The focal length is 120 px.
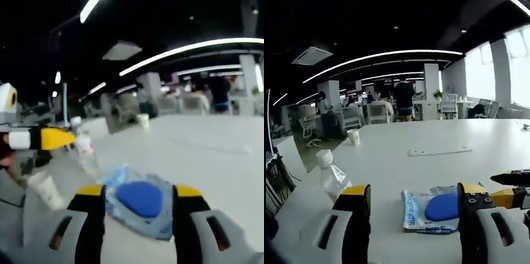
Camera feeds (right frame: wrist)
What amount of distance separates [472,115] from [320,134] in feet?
14.22

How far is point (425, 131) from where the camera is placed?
749 mm

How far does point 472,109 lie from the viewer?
220.7 cm

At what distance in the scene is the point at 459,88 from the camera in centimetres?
414.3

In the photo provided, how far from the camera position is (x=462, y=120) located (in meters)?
0.94

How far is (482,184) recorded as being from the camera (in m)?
0.25

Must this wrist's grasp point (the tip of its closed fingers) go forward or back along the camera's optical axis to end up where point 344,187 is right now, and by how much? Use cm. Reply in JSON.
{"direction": "forward", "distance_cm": 5.5}

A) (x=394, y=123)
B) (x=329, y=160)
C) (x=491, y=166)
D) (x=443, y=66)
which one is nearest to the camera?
(x=329, y=160)

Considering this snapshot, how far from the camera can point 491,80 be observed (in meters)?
2.19

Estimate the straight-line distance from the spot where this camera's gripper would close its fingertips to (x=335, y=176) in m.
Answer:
0.13

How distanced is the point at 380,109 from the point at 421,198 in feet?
7.85

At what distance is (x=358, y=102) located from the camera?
10.727 ft

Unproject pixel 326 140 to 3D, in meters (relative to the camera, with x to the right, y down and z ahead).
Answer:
(-2.264, 0.246, 3.177)

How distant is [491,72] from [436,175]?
3485mm

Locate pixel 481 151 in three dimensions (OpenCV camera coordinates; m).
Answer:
(0.375, 0.087, 0.420)

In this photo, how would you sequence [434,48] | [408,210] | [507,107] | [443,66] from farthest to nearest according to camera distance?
[443,66], [434,48], [507,107], [408,210]

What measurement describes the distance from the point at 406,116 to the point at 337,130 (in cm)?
215.5

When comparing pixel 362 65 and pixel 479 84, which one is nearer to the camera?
pixel 479 84

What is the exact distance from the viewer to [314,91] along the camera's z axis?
375.1cm

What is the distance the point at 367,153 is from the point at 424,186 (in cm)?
32.6

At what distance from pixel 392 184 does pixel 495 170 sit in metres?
0.36

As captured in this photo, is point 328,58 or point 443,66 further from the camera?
point 443,66

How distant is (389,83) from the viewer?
10.516 feet

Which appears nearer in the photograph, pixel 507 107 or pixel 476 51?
pixel 507 107

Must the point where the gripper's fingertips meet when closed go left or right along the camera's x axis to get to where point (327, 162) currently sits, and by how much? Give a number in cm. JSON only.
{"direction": "left", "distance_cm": 13.0}

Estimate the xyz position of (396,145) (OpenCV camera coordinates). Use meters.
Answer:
(-0.007, 0.071, 0.589)

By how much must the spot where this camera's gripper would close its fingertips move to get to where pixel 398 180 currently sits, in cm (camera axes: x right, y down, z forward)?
(-1.0, 9.7, 22.4)
